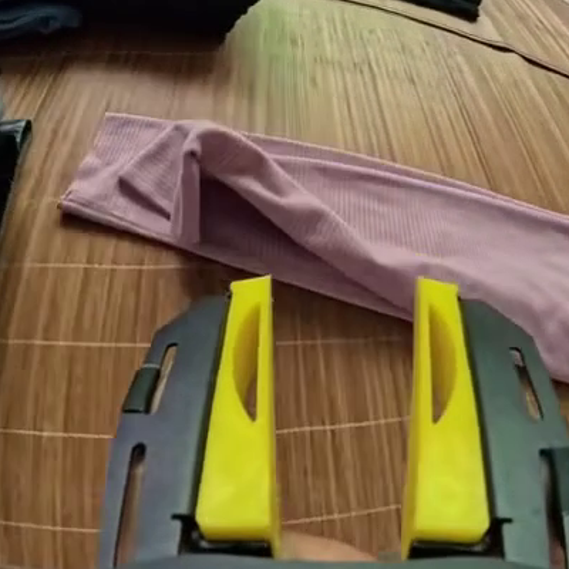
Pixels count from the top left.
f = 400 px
The difference in camera distance, the point at column 562, row 117 minus the point at column 538, row 310, is 0.23 m.
Along the camera's viewing axis, the point at column 511, row 56 is 0.65 m out.
The depth of the point at column 202, row 231 is 0.35 m.
The actual distance between the point at column 538, row 310 and the point at column 100, row 44 is close to 0.64 m.
The range from the camera to the point at column 201, row 73 is 0.46 m.
The camera depth at the point at column 215, row 101 is 0.44 m.
The distance between the lens and the point at column 100, row 44 is 0.47 m.
A straight line from the point at column 202, row 231 to the point at column 511, row 56 would be 0.74 m long.
